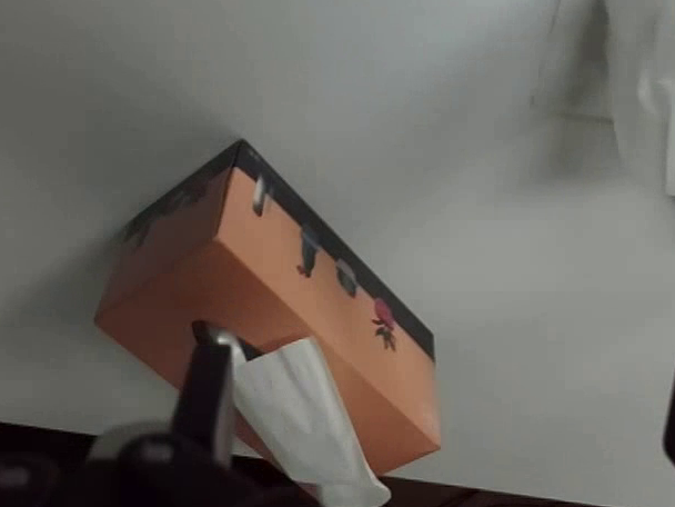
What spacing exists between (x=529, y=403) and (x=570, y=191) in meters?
0.224

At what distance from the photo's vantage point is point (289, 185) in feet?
1.968

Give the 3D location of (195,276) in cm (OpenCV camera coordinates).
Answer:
(-8.7, 1.4, 49.5)

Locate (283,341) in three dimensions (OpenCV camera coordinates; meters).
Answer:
(-0.035, 0.057, 0.523)

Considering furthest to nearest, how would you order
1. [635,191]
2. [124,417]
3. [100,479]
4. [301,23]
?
1. [124,417]
2. [635,191]
3. [301,23]
4. [100,479]

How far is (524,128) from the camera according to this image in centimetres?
57.0

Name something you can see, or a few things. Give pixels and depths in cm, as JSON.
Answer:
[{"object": "counter", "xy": [31, 160], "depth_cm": 60.0}, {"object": "pink box", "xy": [276, 292], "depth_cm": 50.0}]

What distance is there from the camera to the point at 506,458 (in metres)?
0.784

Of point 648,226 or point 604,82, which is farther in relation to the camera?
point 648,226

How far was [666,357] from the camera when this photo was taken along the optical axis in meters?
0.694

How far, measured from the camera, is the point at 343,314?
0.560 meters

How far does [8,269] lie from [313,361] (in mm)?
311

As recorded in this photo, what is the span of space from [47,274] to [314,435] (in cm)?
30.5

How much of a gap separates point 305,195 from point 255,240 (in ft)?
0.348

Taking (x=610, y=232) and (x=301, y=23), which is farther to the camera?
(x=610, y=232)

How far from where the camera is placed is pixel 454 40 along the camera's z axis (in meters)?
0.535

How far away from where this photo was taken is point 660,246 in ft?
2.053

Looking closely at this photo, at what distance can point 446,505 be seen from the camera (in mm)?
1821
